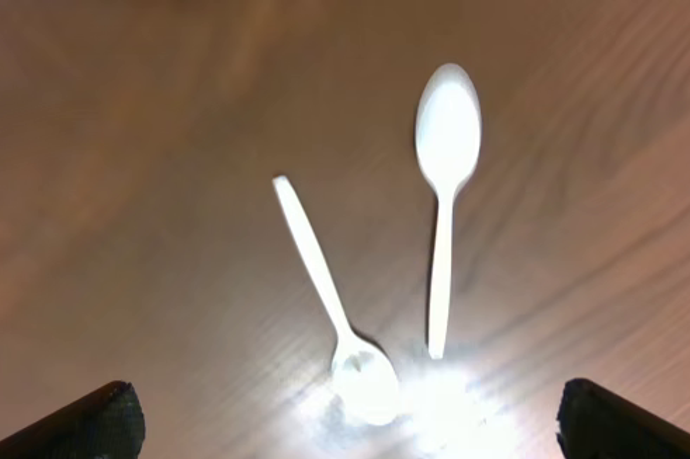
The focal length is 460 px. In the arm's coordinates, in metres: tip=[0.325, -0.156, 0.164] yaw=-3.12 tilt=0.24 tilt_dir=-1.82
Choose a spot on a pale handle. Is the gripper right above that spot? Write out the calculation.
Pale handle: pixel (297, 219)
Going straight down, the gripper lands at: (323, 249)
Gap right in the image: about -0.016 m
Gap up in the image: about 0.018 m
Image right, in the arm's axes = (cos(yaw), sin(yaw)) = (cos(-3.12), sin(-3.12)) = (-1.000, -0.022)
Image up, in the arm's axes = (-sin(yaw), cos(yaw)) = (0.022, -1.000)
Move = gap right * image right + gap up * image up = -0.016 * (-1.000, -0.022) + 0.018 * (0.022, -1.000) = (0.016, -0.018) m
Target = tip + move = (0.325, -0.156) + (0.016, -0.018) = (0.341, -0.174) m
Distance to move = sqrt(0.016^2 + (-0.018)^2) = 0.024 m
Lined up (within 0.02 m)? 0.024 >= 0.02, so no
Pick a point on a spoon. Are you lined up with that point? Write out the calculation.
Spoon: pixel (447, 127)
Going straight down, the gripper lands at: (323, 249)
Gap right in the image: about 0.071 m
Gap up in the image: about 0.071 m
Image right, in the arm's axes = (cos(yaw), sin(yaw)) = (cos(-3.12), sin(-3.12)) = (-1.000, -0.022)
Image up, in the arm's axes = (-sin(yaw), cos(yaw)) = (0.022, -1.000)
Move = gap right * image right + gap up * image up = 0.071 * (-1.000, -0.022) + 0.071 * (0.022, -1.000) = (-0.069, -0.073) m
Target = tip + move = (0.325, -0.156) + (-0.069, -0.073) = (0.256, -0.229) m
Distance to move = sqrt((-0.069)^2 + (-0.073)^2) = 0.100 m
Lined up (within 0.02 m)? 0.100 >= 0.02, so no
